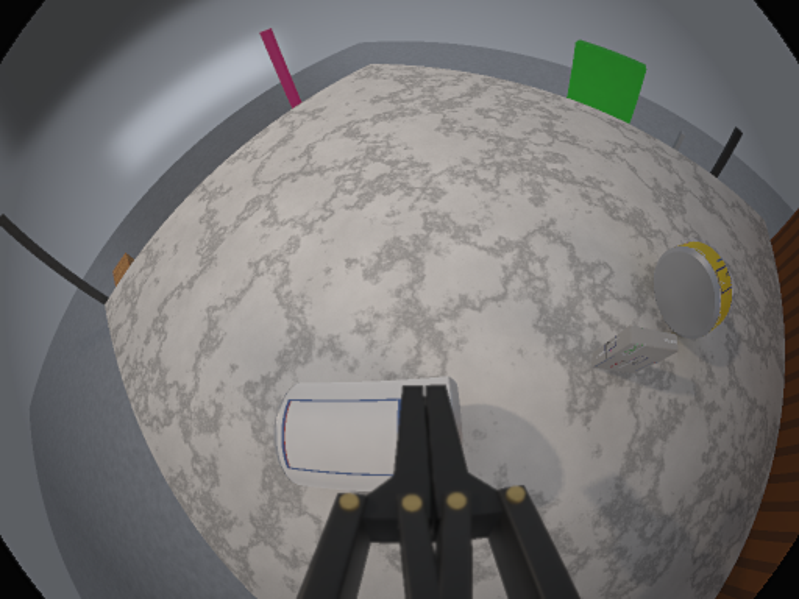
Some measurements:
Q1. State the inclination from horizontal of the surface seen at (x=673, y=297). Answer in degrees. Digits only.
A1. 90

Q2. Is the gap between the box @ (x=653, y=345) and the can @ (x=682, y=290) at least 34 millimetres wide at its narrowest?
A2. yep

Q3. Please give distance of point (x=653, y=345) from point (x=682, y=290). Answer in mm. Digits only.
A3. 91

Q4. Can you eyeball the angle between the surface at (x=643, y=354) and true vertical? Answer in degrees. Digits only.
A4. 0

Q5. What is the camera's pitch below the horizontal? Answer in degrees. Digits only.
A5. 62

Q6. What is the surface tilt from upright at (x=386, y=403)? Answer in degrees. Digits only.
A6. 59

